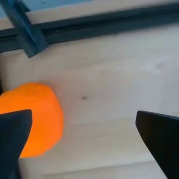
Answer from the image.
Work out whether the point at (x=60, y=86) or the orange at (x=44, y=117) is the more distant one. -> It's the point at (x=60, y=86).
is the point at (x=31, y=125) nearer to camera compared to the point at (x=111, y=67) -> yes
What is the distance between the camera and the point at (x=27, y=77) in m? -> Roughly 0.188m.
Can you tell how far the point at (x=136, y=12) is from the camera in m? -> It's 0.175m away.
What distance is the point at (x=13, y=162) from the camera at in m? -> The depth is 0.083m.
What's the depth to the point at (x=55, y=16) in m? -> 0.179m from the camera.
